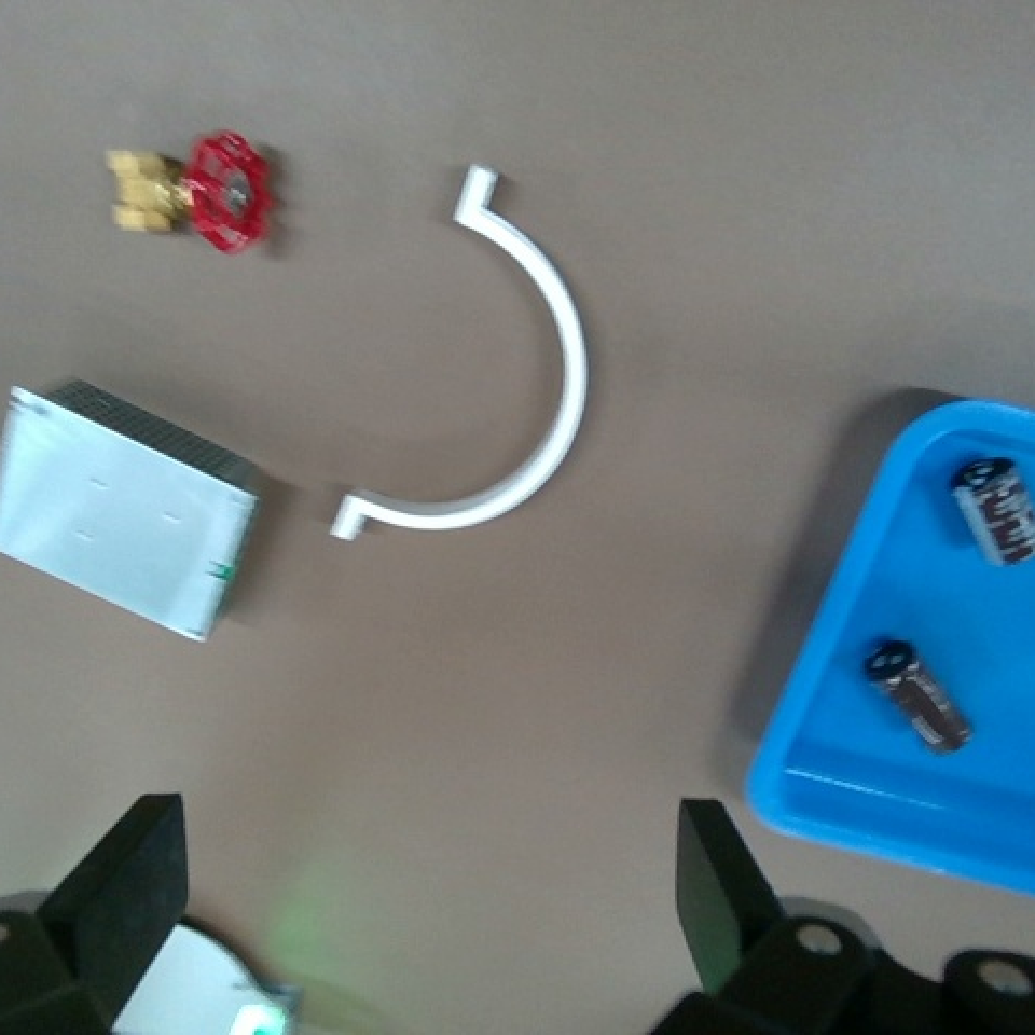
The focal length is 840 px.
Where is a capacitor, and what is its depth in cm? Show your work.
Location: (895, 669)
Edge pixels: (878, 647), (963, 745)
Span in the image = sqrt((963 - 878)**2 + (745 - 647)**2) = 130 px
Physical span ~ 6.9 cm
Depth = focal length * physical span / span in the image = 840 * 6.9 / 130 = 44.6 cm
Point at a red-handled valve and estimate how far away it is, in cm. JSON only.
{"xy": [225, 182], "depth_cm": 37.0}
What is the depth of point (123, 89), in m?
0.395
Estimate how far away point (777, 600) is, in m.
0.461
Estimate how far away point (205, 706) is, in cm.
52.8
